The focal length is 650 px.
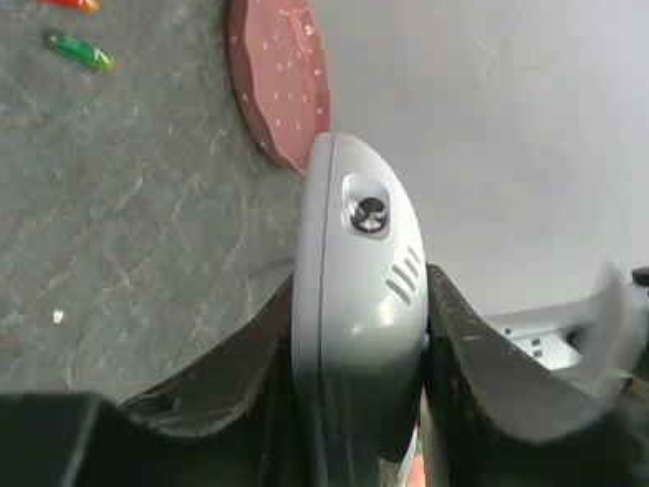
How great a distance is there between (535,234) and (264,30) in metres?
0.44

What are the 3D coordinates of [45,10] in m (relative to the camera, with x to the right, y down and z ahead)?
(-0.144, -0.121, 0.338)

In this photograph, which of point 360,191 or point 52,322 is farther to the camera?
point 52,322

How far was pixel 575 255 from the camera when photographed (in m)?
0.81

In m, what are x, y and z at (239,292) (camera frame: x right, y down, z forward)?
(-0.065, 0.037, 0.511)

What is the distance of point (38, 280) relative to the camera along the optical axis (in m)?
0.32

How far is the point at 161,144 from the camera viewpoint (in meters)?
0.43

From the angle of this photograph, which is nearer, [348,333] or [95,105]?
[348,333]

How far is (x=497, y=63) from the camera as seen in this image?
707 mm

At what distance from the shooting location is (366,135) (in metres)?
0.79

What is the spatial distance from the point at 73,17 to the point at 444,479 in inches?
13.69

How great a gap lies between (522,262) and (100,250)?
1.977ft

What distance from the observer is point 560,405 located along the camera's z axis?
73mm

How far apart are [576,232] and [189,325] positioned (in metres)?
0.54

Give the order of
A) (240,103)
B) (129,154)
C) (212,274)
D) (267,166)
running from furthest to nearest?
(267,166) → (240,103) → (212,274) → (129,154)

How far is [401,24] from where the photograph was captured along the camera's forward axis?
709mm

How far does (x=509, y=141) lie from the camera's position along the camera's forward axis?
751 mm

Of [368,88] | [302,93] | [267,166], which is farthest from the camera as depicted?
[368,88]

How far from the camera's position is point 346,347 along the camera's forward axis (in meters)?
0.09

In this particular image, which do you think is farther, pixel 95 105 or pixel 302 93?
pixel 302 93

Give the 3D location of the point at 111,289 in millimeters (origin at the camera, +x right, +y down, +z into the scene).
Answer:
(-117, 25, 372)

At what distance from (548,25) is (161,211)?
478 mm

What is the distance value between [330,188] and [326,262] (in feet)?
0.04
